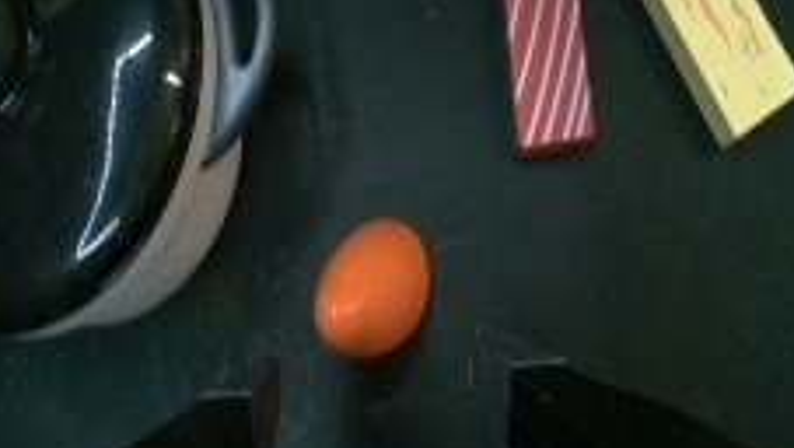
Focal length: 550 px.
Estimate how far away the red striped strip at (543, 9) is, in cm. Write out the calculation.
Real span ≈ 2.5 cm
Edges: (505, 14), (578, 6)
Apparent span = √((578 − 505)² + (14 − 6)²) = 73 px
Depth = focal length × real span / apparent span = 550 × 2.5 / 73 = 18.8 cm
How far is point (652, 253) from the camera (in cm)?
19.0
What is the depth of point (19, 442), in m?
0.212
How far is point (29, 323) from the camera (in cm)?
14.9
